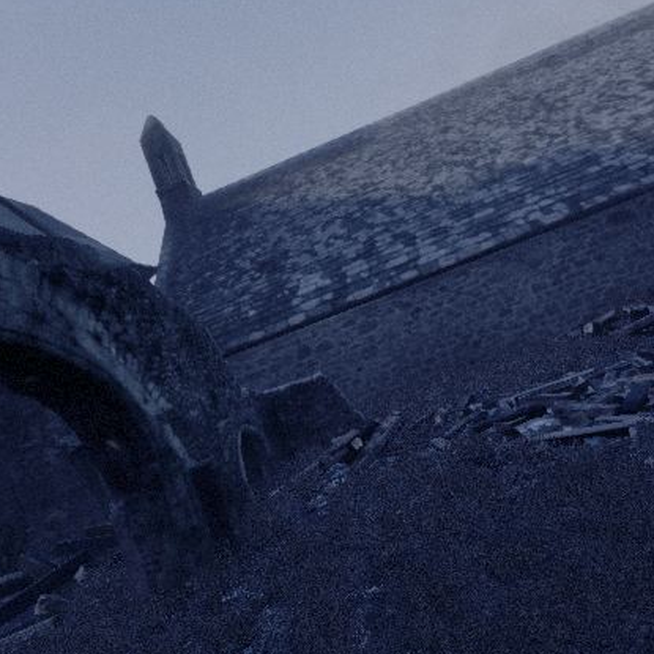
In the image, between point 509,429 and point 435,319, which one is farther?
point 435,319

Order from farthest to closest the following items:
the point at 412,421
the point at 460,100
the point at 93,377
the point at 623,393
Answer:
the point at 460,100, the point at 412,421, the point at 623,393, the point at 93,377

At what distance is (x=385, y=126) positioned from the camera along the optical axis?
1888cm

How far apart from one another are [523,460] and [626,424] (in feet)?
4.22

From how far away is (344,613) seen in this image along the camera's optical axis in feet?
15.8

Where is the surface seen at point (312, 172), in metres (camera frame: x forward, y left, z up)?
(18.11, 0.55, 5.77)

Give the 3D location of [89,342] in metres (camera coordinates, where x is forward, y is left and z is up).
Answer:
(5.64, 2.75, -0.17)

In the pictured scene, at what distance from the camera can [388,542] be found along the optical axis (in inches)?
223

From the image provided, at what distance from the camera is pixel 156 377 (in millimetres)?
6910

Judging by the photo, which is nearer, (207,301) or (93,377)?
(93,377)

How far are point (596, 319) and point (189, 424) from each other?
9.97 meters

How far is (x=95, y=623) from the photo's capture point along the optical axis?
20.0 feet

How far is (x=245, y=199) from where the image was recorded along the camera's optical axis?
18321mm

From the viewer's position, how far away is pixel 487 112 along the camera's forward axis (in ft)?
56.2

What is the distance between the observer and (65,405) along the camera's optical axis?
585cm

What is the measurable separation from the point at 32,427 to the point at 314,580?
6.98 meters

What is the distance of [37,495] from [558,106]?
57.6ft

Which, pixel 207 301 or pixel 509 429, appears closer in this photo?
pixel 509 429

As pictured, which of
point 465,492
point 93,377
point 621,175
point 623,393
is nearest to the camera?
point 93,377

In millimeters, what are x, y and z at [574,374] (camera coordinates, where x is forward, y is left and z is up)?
(9513, -4279, -744)

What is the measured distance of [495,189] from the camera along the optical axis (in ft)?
46.2

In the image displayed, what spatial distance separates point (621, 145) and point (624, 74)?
169 inches

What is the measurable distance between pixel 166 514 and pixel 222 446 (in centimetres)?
209
